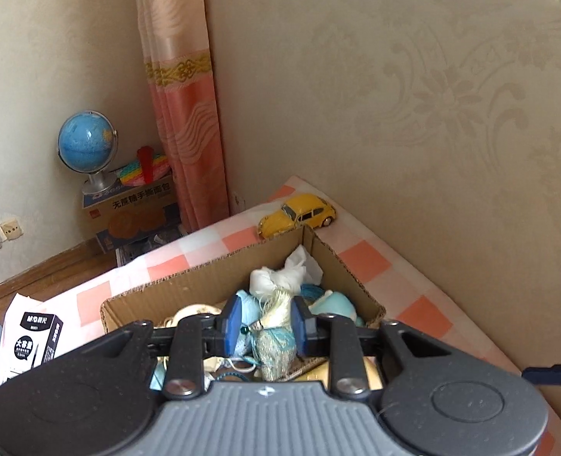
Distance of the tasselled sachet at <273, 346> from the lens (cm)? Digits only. 24.2
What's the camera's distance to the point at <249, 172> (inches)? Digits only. 28.3
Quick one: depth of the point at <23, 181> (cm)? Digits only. 76.1
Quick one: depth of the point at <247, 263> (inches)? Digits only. 11.7
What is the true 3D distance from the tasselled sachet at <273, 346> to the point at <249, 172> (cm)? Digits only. 54.2
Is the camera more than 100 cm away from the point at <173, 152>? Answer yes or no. no
